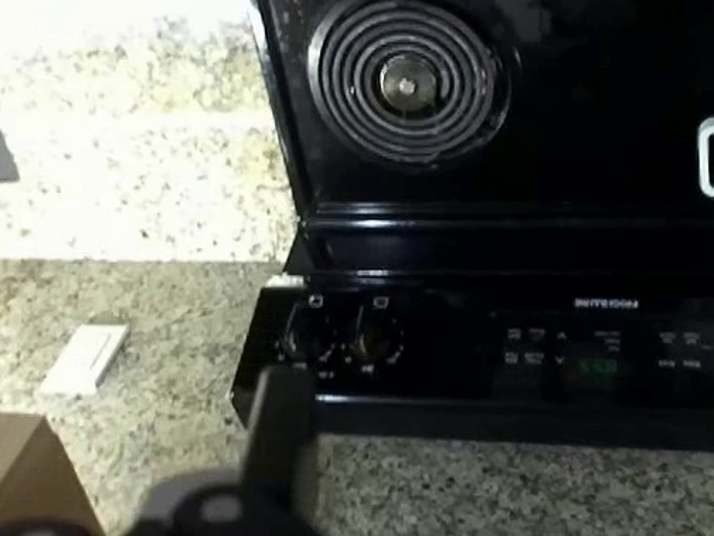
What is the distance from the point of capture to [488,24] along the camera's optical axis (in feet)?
3.490

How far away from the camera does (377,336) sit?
3.564ft

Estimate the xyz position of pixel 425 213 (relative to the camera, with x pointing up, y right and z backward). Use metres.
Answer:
(0.063, 0.080, -1.203)

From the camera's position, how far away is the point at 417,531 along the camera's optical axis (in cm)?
100.7

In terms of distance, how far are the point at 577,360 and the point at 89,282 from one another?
663mm

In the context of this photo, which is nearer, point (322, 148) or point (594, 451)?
point (594, 451)

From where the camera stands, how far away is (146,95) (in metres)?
1.245

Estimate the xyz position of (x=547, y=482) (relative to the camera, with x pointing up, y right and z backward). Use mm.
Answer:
(-215, 191, -1024)

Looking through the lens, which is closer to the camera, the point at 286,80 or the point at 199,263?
the point at 286,80

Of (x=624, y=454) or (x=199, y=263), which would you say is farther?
(x=199, y=263)

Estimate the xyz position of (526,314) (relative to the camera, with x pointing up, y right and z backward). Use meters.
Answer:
(-0.049, 0.178, -1.080)

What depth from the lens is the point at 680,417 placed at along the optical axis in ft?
3.193

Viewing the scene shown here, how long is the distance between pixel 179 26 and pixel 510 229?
43.4 cm

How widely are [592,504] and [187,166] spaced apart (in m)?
0.637

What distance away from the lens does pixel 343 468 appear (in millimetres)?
1085

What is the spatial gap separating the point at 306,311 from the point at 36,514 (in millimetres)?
449

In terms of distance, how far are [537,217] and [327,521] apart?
0.411 metres

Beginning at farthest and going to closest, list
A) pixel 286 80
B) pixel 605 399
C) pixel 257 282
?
1. pixel 257 282
2. pixel 286 80
3. pixel 605 399

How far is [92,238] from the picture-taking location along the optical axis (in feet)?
4.580

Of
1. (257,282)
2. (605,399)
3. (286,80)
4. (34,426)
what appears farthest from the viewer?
(257,282)

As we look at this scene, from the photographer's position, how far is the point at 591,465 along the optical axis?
1.031 m

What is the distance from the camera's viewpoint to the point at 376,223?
1.213 metres

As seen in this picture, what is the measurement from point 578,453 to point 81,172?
71.3 centimetres
